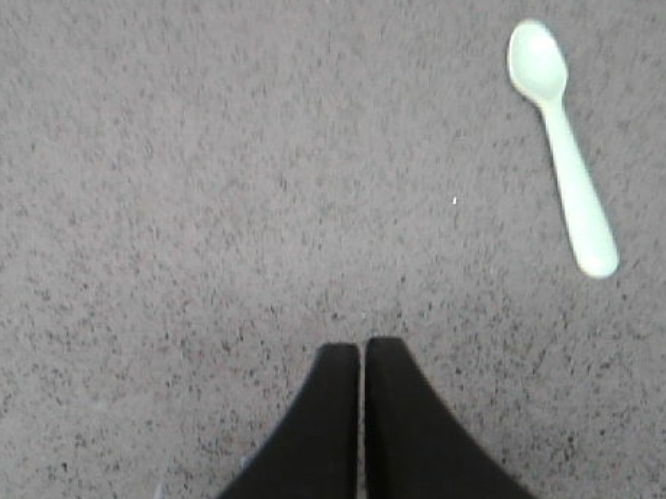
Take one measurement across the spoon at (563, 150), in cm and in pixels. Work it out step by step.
True span ≈ 15.6 cm
Opposite edges: (521, 22), (606, 276)
Span in pixels = √((606 − 521)² + (276 − 22)²) = 268 px
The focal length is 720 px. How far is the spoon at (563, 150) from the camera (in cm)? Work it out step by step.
Depth = focal length × true span / span in pixels = 720 × 15.6 / 268 = 41.9 cm
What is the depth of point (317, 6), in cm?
44.6
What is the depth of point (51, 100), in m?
0.42
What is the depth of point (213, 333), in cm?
36.6
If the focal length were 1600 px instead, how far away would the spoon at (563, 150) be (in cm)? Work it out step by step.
Depth = focal length × true span / span in pixels = 1600 × 15.6 / 268 = 93.1 cm
